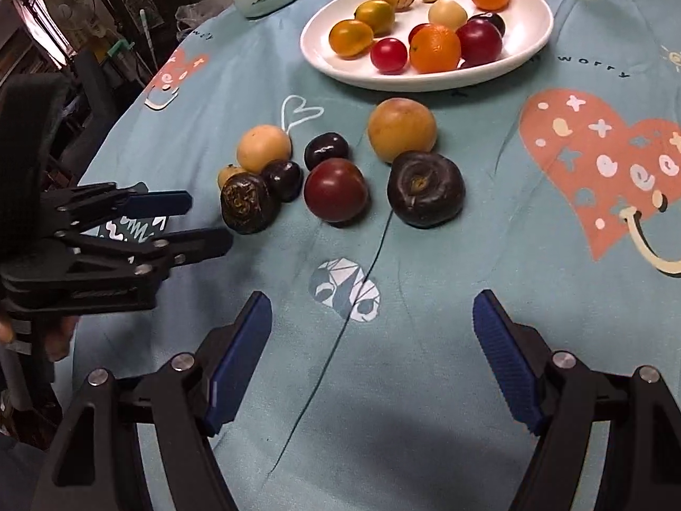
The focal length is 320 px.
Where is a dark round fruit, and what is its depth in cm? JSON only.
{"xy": [425, 189], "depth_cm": 18.2}
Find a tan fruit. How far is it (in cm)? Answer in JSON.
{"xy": [401, 130], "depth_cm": 19.3}
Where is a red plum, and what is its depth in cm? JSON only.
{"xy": [335, 191], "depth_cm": 18.6}
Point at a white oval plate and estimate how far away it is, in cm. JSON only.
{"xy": [321, 62], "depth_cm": 26.7}
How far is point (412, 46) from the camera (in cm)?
23.1
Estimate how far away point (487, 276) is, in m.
0.168
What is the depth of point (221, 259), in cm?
21.6
